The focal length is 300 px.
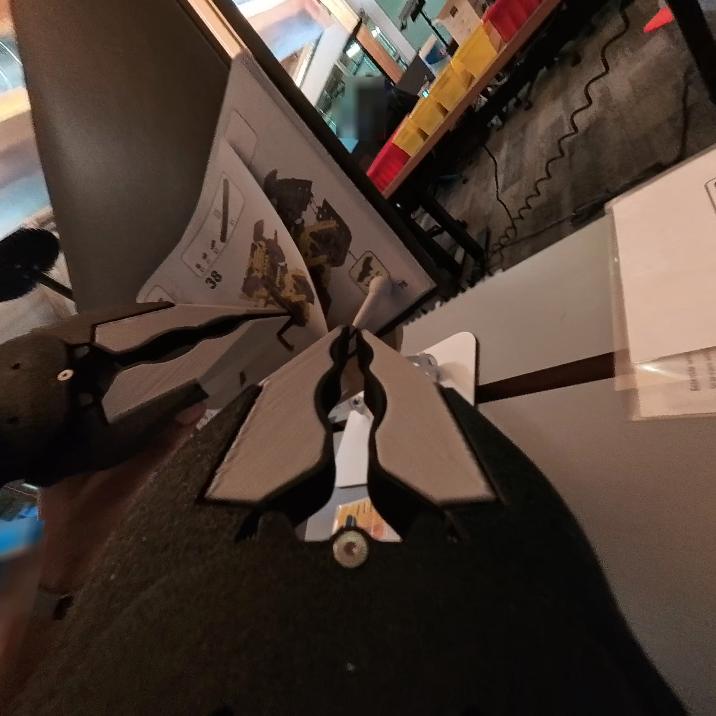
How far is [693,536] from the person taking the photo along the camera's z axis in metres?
0.13

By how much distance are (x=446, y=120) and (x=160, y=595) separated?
146.6 cm

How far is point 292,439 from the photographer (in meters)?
0.08

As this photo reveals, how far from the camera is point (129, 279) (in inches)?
10.34

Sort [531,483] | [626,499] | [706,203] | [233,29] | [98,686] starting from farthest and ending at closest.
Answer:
[706,203], [626,499], [233,29], [531,483], [98,686]

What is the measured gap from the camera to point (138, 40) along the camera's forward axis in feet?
0.46

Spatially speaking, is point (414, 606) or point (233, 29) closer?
point (414, 606)

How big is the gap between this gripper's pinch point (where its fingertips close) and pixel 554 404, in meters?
0.16

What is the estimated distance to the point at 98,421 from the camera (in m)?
0.14

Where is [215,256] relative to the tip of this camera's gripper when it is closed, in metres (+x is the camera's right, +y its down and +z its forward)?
(-0.085, -0.047, 0.028)

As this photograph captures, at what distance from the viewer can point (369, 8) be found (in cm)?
448.8

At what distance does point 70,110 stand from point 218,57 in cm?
14.2

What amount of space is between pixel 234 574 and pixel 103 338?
16.6cm

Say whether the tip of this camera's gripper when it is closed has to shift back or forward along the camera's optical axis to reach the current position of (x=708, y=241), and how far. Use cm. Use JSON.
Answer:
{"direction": "forward", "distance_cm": 4.2}

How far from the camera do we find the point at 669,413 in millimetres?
162

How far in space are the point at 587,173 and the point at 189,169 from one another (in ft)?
6.76

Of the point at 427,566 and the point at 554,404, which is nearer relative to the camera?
the point at 427,566

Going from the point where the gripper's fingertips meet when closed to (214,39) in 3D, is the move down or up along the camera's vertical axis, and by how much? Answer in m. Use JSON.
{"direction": "up", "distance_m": 0.119}

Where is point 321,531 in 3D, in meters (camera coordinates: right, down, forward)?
(-0.044, 0.210, 0.363)

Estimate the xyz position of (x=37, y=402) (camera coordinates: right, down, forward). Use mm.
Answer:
(-145, 20, 135)

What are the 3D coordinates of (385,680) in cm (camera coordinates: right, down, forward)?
(0.4, 4.2, 3.9)

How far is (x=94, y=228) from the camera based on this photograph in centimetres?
25.6

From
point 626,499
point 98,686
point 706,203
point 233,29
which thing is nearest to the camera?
point 98,686

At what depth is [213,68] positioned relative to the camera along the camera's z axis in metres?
0.13

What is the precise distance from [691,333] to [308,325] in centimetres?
22.1

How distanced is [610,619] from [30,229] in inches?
82.08
